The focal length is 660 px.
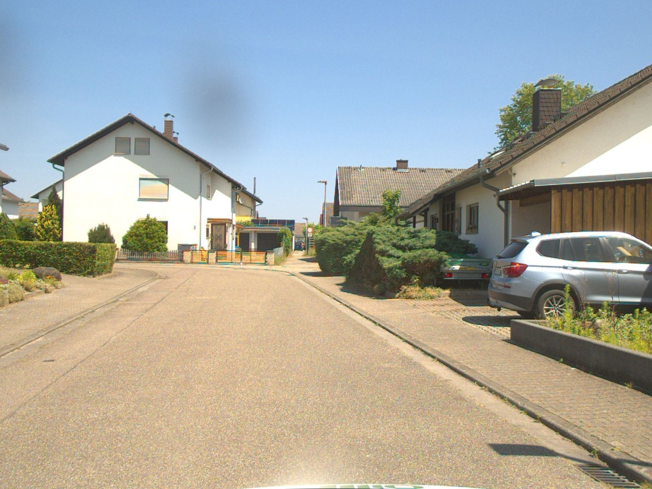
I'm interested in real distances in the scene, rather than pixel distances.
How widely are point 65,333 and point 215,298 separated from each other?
660 cm

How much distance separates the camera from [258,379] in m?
7.46

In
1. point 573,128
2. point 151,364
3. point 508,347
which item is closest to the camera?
point 151,364

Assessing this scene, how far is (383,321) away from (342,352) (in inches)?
153

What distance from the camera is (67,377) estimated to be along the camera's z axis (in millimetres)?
7629

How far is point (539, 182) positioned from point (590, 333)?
22.0 ft

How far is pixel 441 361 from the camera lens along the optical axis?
29.9 ft

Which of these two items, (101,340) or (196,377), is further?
(101,340)

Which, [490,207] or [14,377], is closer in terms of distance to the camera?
[14,377]

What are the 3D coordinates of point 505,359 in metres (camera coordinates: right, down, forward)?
(2.42, 1.47, 8.83)

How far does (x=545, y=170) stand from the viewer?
723 inches

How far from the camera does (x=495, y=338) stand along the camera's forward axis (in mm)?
10671

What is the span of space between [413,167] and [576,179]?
37.7m

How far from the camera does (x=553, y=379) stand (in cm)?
764

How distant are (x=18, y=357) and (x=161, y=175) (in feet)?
122

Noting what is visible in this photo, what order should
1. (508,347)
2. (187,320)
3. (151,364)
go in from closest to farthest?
1. (151,364)
2. (508,347)
3. (187,320)

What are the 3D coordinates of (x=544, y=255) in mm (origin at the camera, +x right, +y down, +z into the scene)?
(4006, 189, 11993)

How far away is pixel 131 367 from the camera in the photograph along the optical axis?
814cm

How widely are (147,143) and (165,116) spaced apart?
394 cm

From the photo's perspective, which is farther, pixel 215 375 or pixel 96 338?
pixel 96 338

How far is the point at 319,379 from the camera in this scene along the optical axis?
741 cm

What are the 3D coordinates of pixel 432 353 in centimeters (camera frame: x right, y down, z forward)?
(155, 151, 950)

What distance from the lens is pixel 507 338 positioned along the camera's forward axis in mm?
10624
